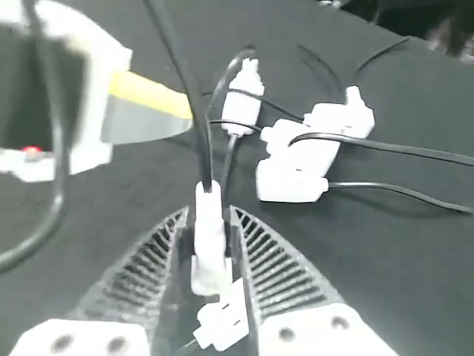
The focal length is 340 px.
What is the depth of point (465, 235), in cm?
27.5
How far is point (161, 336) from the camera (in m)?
0.081
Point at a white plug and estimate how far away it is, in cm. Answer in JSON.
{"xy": [209, 245], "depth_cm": 12.5}
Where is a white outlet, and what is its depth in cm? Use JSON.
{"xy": [221, 325], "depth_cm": 22.7}
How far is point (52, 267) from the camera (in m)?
0.241
